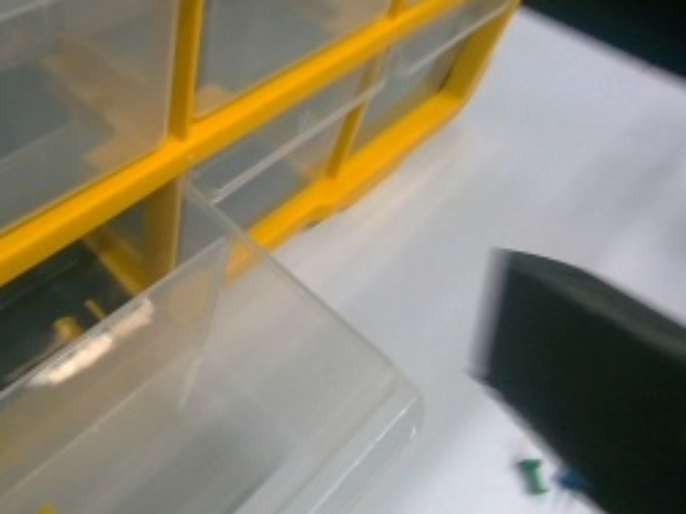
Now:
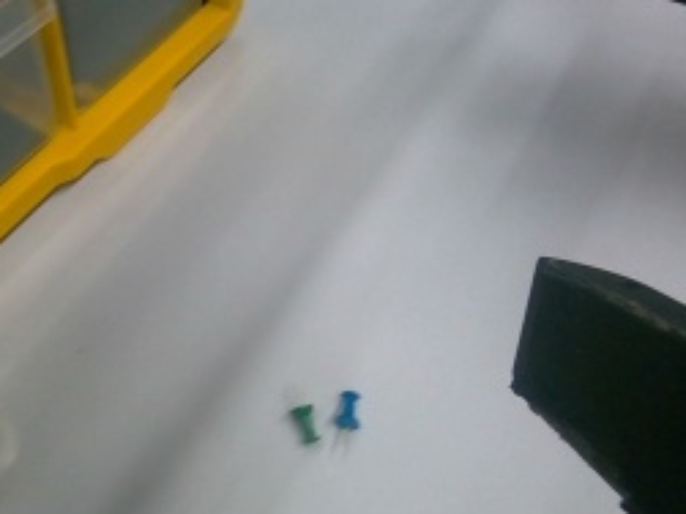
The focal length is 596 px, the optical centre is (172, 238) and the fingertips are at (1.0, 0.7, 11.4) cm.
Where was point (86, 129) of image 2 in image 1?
[342, 180]
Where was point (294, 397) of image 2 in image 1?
[520, 451]
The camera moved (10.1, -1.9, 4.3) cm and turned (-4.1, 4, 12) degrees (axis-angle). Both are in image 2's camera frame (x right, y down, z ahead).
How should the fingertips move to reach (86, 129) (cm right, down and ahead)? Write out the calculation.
In image 1: (342, 180)
Lens distortion: small
With the camera's turn undone = (342, 180) rotated by (4.1, -4, -12) degrees = (280, 108)
Shift in x = 280 - 86 = 194 px
Pixels from centre = 280 - 172 = 108 px
Depth = (focal length × move right - pixels from centre × move ahead) / shift = (596 × 10.1 - 108 × 4.3) / 194 = (6019.6 - 464.4) / 194 = 5555.2 / 194 = 28.6 cm
Right of the camera = (x - centre x) × depth / focal length = (86 - 172) × 28.6 / 596 = -4.1 cm
Down from the camera = (y - centre y) × depth / focal length = (129 - 238) × 28.6 / 596 = -5.2 cm
From the fingertips = (right, down, depth) - fingertips = (-4.1, -5.2, 28.6) - (1.0, 0.7, 11.4) = (-5.1, -5.9, 17.2) cm
Between the fingers? no
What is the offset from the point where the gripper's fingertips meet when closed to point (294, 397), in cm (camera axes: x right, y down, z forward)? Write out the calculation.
In image 1: (520, 451)
Lens distortion: small
With the camera's turn undone = (520, 451) rotated by (4.1, -4, -12) degrees = (491, 329)
Shift in x = 491 - 294 = 197 px
Pixels from centre = 491 - 172 = 319 px
Depth = (focal length × move right - pixels from centre × move ahead) / shift = (596 × 10.1 - 319 × 4.3) / 197 = (6019.6 - 1371.7) / 197 = 4647.9 / 197 = 23.6 cm
Right of the camera = (x - centre x) × depth / focal length = (294 - 172) × 23.6 / 596 = 4.8 cm
Down from the camera = (y - centre y) × depth / focal length = (397 - 238) × 23.6 / 596 = 6.3 cm
From the fingertips = (right, down, depth) - fingertips = (4.8, 6.3, 23.6) - (1.0, 0.7, 11.4) = (3.8, 5.6, 12.2) cm
Between the fingers? no
